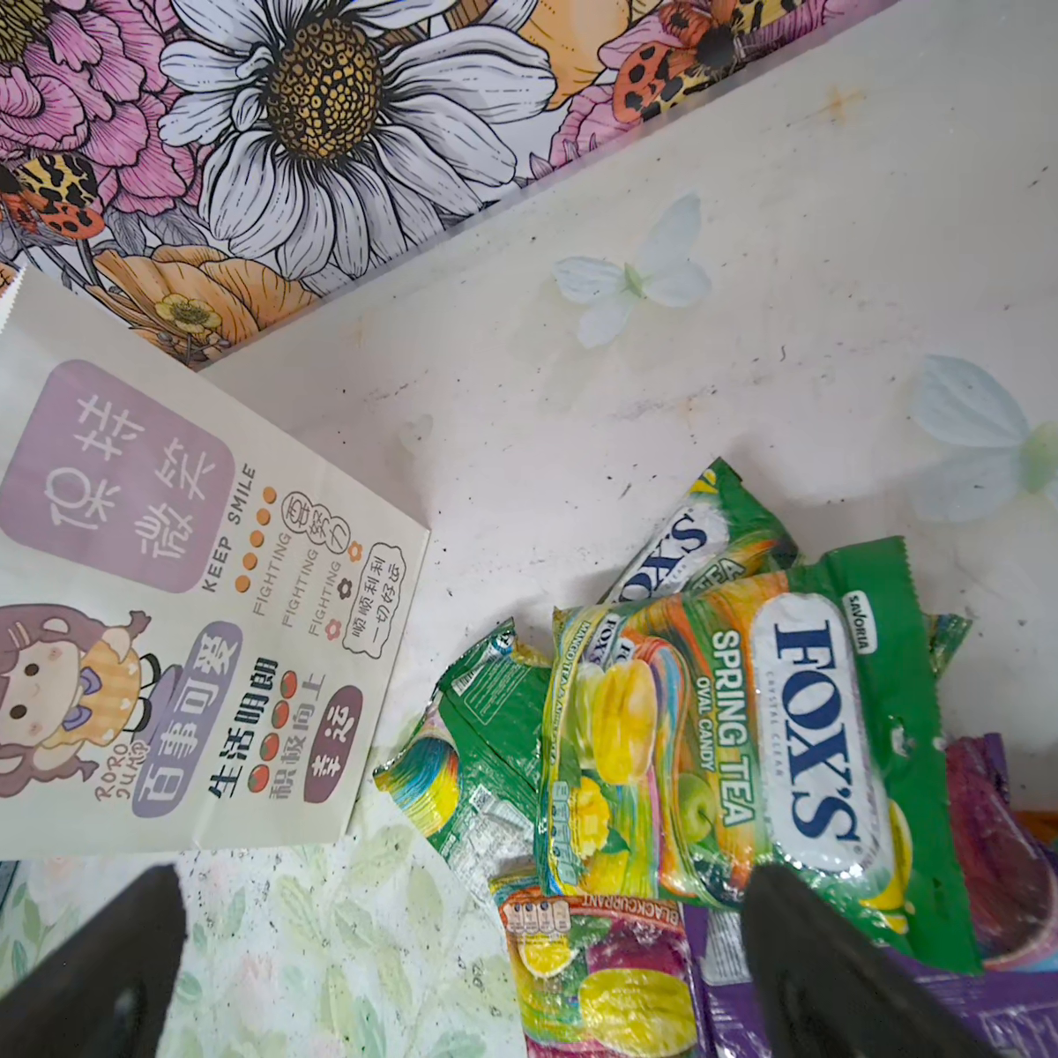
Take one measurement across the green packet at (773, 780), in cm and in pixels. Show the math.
Actual size ≈ 16.3 cm
Opposite edges: (535, 819), (942, 754)
Size in pixels = √((942 − 535)² + (819 − 754)²) = 412 px
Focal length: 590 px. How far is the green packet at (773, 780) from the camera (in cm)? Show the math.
Depth = focal length × actual size ÷ size in pixels = 590 × 16.3 ÷ 412 = 23.3 cm
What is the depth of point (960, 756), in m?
0.21
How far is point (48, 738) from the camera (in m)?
0.24
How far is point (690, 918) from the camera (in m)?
0.24
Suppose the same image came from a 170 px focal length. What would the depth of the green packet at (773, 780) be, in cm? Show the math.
Depth = focal length × actual size ÷ size in pixels = 170 × 16.3 ÷ 412 = 6.7 cm
